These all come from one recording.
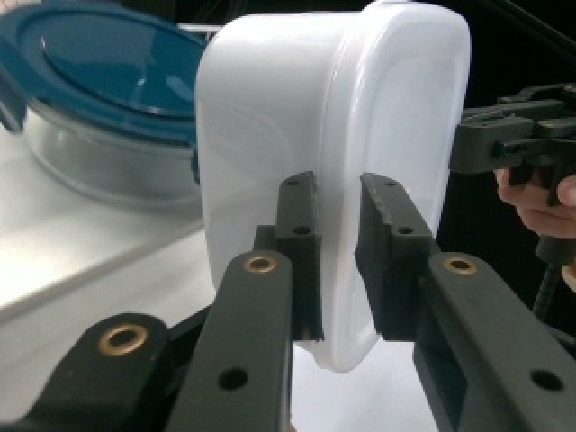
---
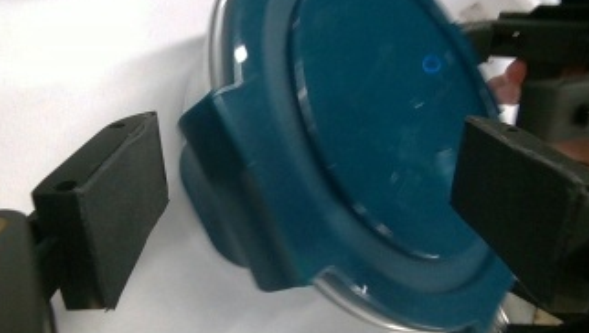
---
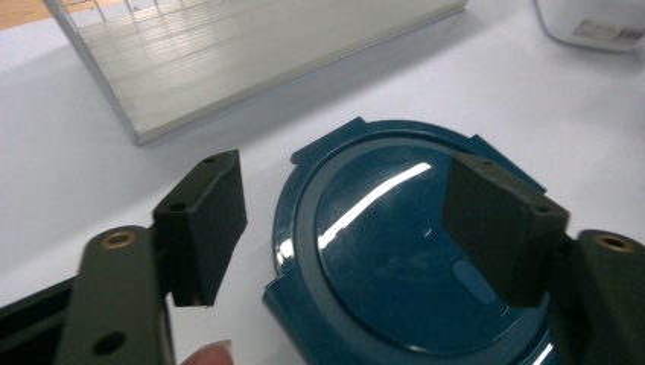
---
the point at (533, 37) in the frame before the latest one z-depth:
21 cm.
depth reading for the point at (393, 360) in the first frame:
50 cm.
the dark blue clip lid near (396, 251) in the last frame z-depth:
16 cm.
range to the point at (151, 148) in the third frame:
26 cm.
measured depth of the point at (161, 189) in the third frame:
24 cm.
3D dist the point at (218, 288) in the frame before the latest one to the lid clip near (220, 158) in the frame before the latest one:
7 cm.
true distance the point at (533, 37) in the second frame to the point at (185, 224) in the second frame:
20 cm.
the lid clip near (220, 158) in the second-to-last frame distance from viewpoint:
9 cm.
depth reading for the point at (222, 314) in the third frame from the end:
6 cm.
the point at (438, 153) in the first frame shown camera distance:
19 cm.
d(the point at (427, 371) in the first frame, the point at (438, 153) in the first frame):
13 cm.
